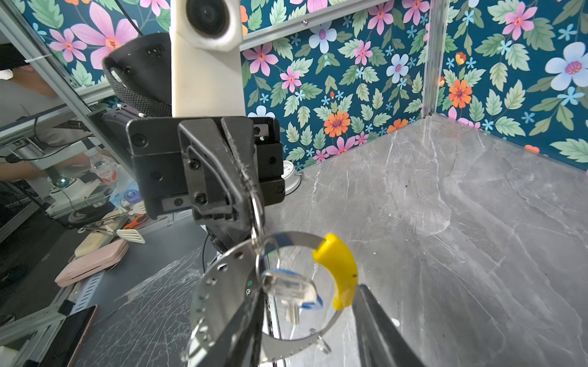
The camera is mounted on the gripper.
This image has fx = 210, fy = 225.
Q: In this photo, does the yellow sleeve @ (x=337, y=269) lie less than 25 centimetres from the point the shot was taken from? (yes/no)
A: Yes
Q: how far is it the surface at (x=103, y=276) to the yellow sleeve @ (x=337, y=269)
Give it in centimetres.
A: About 76.6 centimetres
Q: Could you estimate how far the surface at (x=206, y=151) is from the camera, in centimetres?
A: About 10.6 centimetres
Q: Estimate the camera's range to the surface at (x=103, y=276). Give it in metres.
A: About 0.566 metres
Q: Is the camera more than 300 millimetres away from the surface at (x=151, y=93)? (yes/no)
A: No
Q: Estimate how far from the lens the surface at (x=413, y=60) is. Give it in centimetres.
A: About 73.0 centimetres
